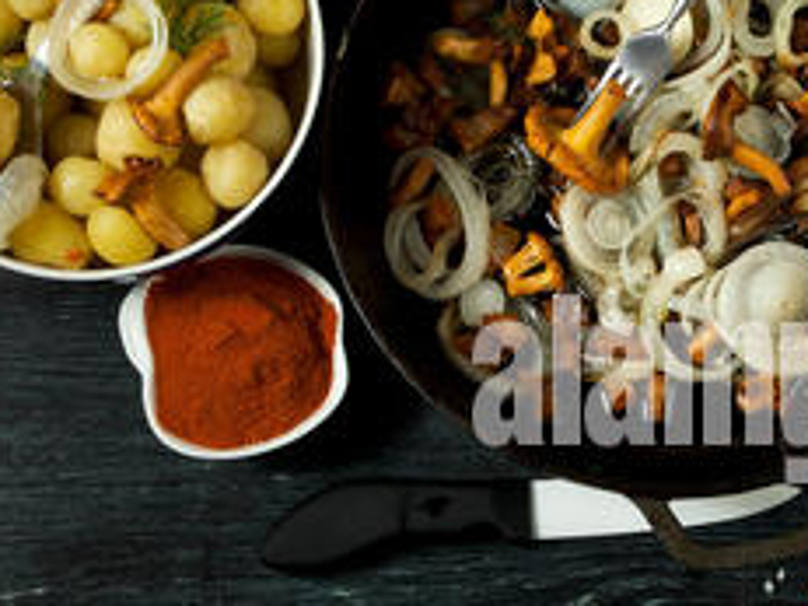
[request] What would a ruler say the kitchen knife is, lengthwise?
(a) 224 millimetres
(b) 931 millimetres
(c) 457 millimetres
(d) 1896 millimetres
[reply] (a) 224 millimetres
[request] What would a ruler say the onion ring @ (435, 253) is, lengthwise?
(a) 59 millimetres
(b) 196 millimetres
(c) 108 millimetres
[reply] (a) 59 millimetres
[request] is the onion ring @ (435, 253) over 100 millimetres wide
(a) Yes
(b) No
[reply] (b) No
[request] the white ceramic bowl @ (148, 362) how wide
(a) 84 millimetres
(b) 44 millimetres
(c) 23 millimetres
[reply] (a) 84 millimetres
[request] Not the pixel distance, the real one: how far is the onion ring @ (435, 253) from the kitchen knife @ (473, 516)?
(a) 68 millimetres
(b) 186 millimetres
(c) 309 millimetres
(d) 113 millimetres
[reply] (d) 113 millimetres
